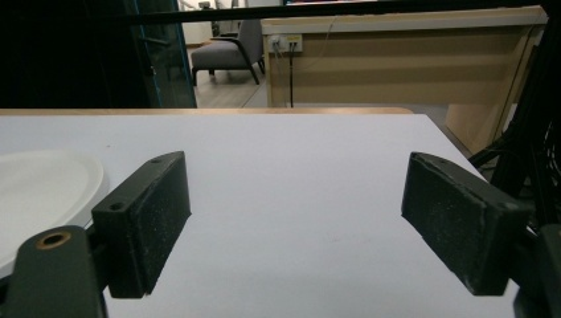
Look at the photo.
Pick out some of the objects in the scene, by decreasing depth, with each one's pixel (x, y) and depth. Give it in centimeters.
1. gray armchair: [244, 51]; 307.5 cm
2. power socket: [282, 43]; 139.5 cm
3. wooden desk: [474, 62]; 134.0 cm
4. white plate: [40, 191]; 23.5 cm
5. wooden desk: [297, 216]; 20.5 cm

